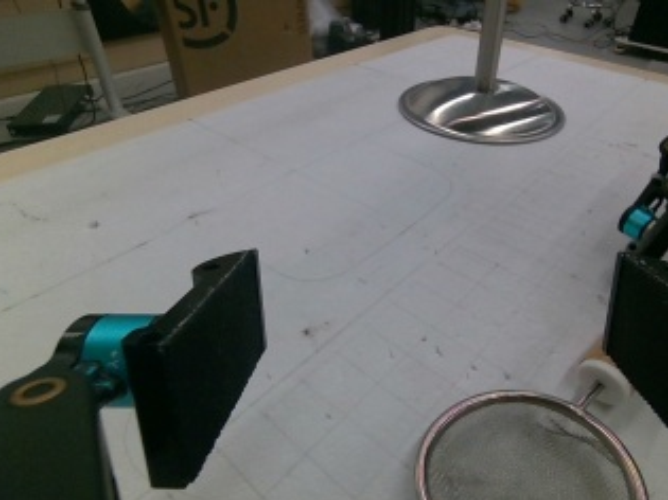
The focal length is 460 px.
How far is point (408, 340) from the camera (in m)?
0.208
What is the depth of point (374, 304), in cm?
22.5
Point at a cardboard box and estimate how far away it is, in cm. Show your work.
Location: (236, 39)
Edges: (167, 49), (308, 33)
Size in the image = √((308 - 167)² + (49 - 33)²) = 142 px
Physical size ≈ 52.0 cm
Depth = focal length × physical size / size in the image = 460 × 52.0 / 142 = 168.5 cm
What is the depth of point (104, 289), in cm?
22.6
